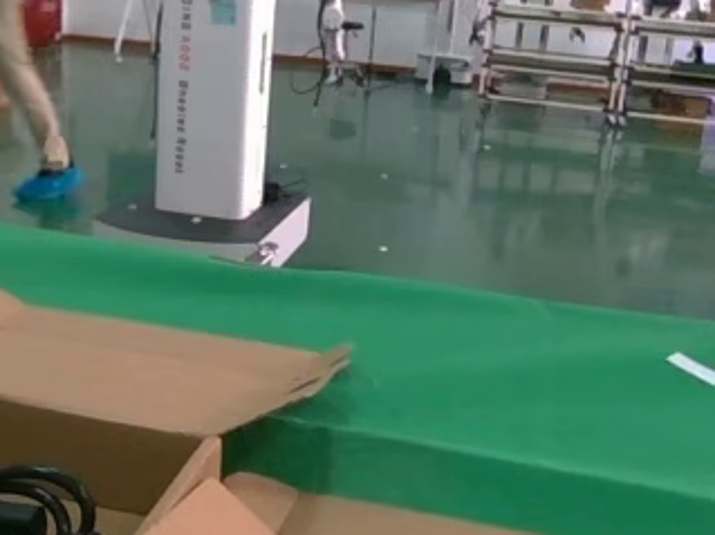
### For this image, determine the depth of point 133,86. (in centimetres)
590.0 cm.

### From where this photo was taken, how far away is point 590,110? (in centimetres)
596.3 cm.

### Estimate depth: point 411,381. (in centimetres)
62.0 cm.

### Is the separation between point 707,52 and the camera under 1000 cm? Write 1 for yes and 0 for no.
1

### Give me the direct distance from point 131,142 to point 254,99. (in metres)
2.288 m.

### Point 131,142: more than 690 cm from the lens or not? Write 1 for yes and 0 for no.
0

